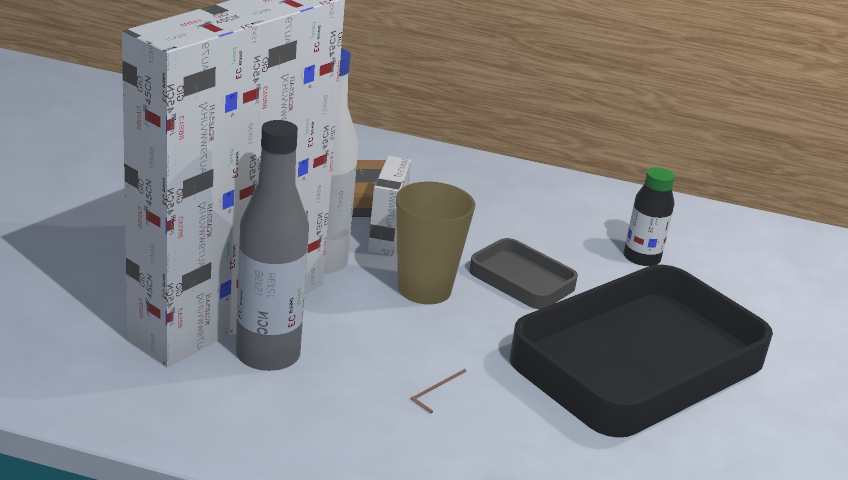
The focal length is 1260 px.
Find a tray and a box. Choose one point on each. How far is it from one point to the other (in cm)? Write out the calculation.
Tray: pixel (523, 273), depth ≈ 133.1 cm
Box: pixel (386, 205), depth ≈ 130.9 cm
Difference in the image plane ≈ 16.1 cm
Depth difference = 133.1 − 130.9 = 2.2 cm
Straight-line distance = √(difference in the image plane² + depth difference²) = √(16.1² + 2.2²) = 16.2 cm
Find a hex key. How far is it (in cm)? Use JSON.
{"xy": [433, 387], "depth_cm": 114.8}
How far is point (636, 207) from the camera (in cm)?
135.5
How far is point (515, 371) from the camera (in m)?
1.186
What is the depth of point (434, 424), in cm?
110.7
